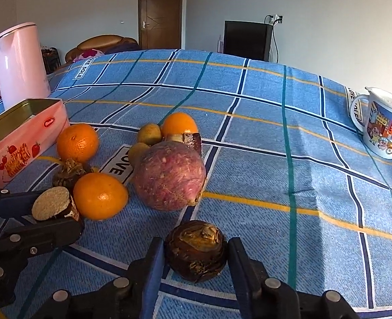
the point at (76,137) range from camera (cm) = 17.8
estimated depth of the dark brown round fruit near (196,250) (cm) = 10.3
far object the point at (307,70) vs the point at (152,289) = point at (307,70)
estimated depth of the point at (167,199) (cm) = 12.8
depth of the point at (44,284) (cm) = 9.1
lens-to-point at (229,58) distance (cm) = 38.8
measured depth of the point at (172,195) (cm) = 12.8
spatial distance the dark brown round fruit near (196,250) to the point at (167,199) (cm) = 3.9
